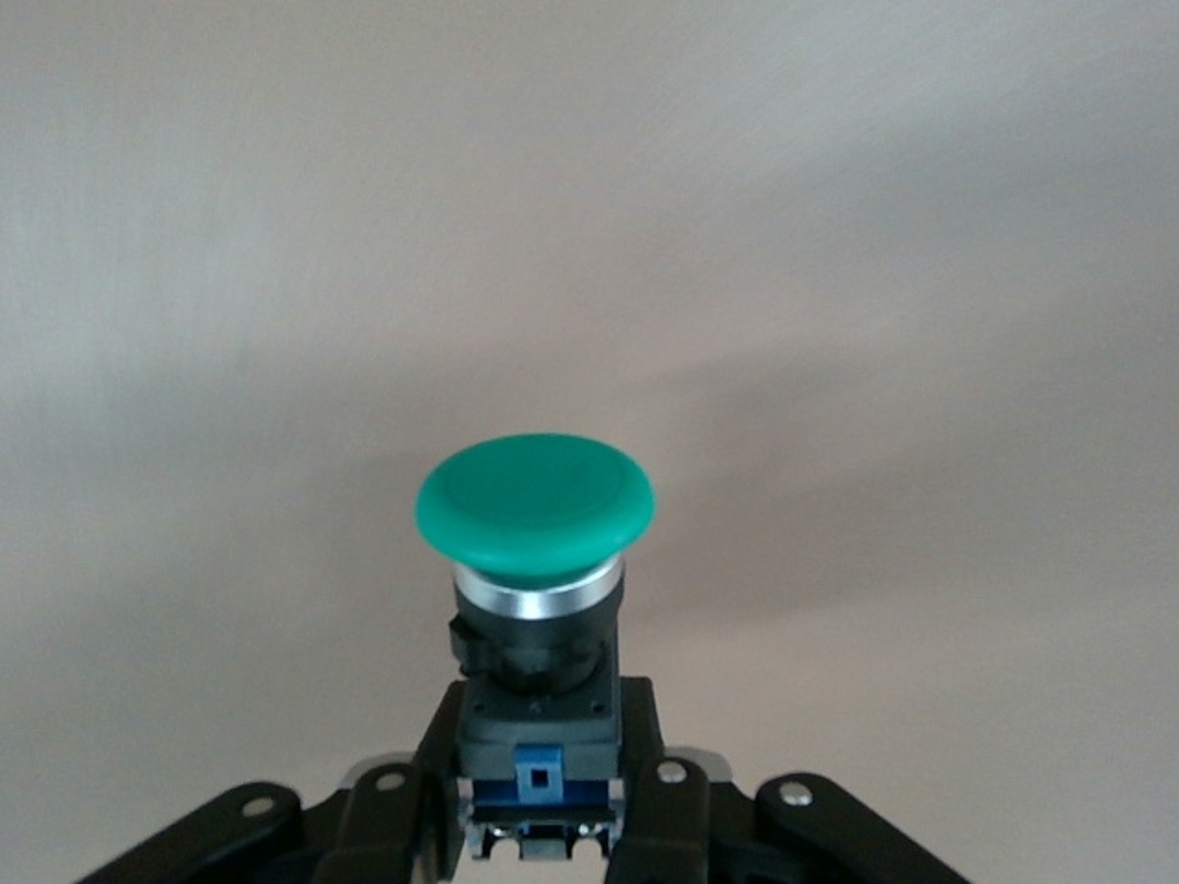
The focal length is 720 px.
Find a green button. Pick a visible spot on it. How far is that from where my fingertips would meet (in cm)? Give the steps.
Where the fingertips would meet: at (550, 720), depth ≈ 16.4 cm
Green button: at (535, 507), depth ≈ 12.1 cm
Ahead = object depth − fingertip depth = 12.1 − 16.4 = -4.3 cm
Right of the fingertips ≈ 0.0 cm
Down from the fingertips ≈ -5.3 cm
Total distance = √(ahead² + right² + down²) = √((-4.3)² + 0.0² + (-5.3)²) = 6.8 cm
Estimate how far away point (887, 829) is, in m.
0.101
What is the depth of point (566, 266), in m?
0.187
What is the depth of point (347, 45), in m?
0.171
